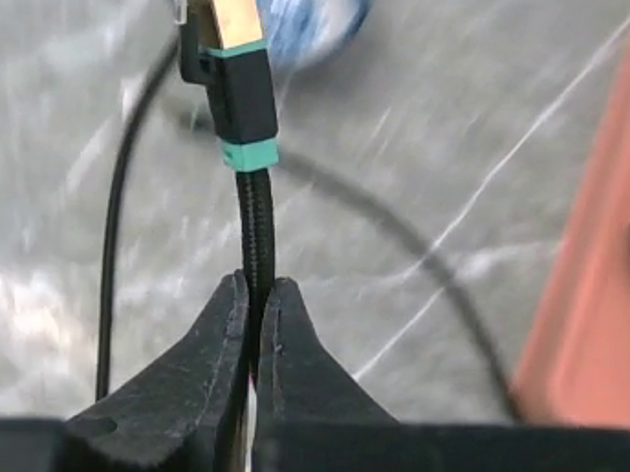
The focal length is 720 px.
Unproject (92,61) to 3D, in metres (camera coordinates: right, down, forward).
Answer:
(-0.134, -0.105, 0.424)

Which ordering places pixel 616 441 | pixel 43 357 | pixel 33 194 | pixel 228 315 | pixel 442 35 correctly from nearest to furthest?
pixel 616 441 → pixel 228 315 → pixel 43 357 → pixel 33 194 → pixel 442 35

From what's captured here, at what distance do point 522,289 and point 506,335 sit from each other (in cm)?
3.1

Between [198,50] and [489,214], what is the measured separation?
347 millimetres

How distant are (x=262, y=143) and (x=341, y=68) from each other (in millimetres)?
343

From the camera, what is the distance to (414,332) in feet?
1.35

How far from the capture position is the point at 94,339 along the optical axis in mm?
373

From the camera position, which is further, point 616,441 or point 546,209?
point 546,209

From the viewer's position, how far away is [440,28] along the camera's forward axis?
1.586 feet

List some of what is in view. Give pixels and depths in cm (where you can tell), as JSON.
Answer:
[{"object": "tray", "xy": [619, 266], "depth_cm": 42.4}, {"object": "black cable", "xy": [251, 211]}]

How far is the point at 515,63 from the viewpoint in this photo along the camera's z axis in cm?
48.7

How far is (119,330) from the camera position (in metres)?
0.38

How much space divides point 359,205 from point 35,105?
7.79 inches

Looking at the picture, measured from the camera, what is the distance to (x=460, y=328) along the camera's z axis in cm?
41.8

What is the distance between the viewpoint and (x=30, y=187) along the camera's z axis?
0.39 m

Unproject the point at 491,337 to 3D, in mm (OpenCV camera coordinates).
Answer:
(101, 58, 419)

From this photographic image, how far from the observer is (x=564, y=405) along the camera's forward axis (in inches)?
14.88

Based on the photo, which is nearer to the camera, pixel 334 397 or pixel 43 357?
pixel 334 397
